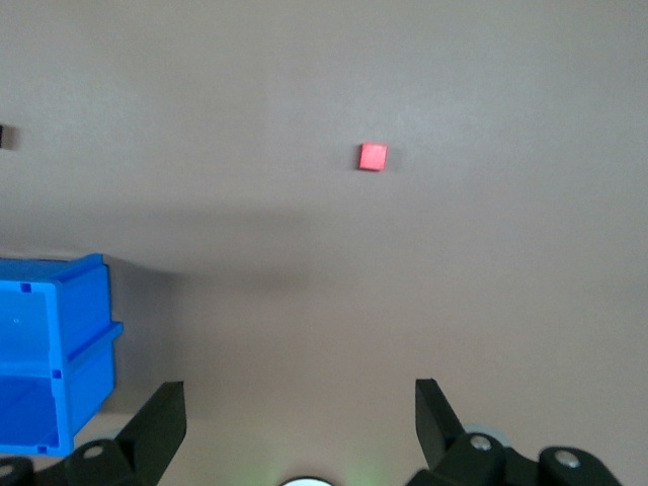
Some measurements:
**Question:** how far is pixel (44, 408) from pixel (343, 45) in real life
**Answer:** 27.6 inches

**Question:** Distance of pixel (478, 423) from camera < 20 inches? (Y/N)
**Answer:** N

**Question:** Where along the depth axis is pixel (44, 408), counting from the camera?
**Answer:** 23.3 inches

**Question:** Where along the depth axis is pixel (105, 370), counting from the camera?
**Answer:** 24.7 inches

